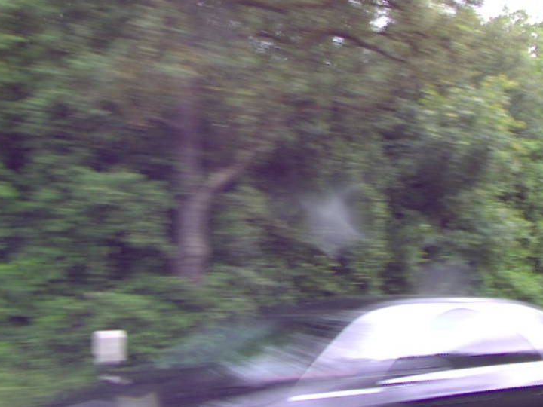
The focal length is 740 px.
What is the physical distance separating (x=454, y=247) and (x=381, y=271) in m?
1.39

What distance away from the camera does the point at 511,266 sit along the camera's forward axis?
16454mm

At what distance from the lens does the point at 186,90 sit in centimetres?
981

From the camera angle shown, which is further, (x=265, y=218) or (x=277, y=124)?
(x=265, y=218)

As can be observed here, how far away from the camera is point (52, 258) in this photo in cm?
989

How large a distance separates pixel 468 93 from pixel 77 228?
26.0 feet

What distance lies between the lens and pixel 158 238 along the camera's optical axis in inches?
381

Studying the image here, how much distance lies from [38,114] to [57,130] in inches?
34.1

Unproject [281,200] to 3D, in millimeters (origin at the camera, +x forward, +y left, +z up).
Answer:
(13760, -148, 48)

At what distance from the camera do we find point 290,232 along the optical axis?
13.2 metres

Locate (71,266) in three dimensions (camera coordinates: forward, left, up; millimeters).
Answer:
(9914, 2753, -818)

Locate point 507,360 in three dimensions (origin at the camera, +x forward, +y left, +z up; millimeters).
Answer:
(4566, -1354, -894)

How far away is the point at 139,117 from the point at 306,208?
5571 millimetres

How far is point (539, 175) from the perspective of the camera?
19.0 m

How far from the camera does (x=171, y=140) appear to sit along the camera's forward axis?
32.9ft

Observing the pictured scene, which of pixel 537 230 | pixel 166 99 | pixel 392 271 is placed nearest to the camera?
pixel 166 99

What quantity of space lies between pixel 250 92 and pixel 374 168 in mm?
5285

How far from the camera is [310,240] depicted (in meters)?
13.4

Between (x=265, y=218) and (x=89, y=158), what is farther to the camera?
(x=265, y=218)

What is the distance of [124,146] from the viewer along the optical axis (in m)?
9.87

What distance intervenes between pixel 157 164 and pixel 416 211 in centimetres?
681

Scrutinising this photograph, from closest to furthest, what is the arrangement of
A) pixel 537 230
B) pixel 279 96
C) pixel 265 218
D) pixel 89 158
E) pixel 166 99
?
pixel 166 99 → pixel 89 158 → pixel 279 96 → pixel 265 218 → pixel 537 230

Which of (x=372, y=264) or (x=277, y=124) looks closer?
(x=277, y=124)
